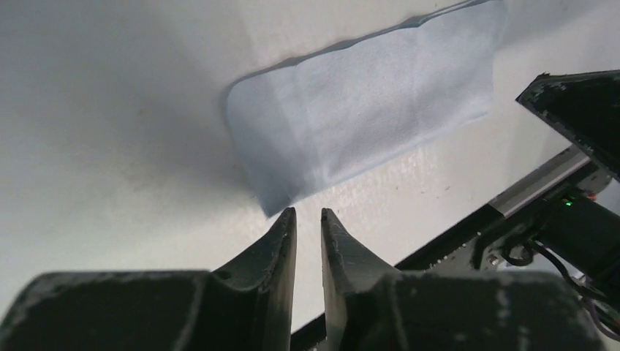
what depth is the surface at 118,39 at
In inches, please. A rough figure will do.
Around 4 inches
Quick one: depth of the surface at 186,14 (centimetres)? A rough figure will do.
Around 9 centimetres
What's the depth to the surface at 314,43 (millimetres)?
Around 117 millimetres
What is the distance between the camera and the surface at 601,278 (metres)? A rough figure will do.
Around 0.28 metres
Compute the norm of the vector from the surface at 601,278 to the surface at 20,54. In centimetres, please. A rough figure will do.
Around 40 centimetres
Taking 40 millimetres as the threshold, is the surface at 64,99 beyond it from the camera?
Yes
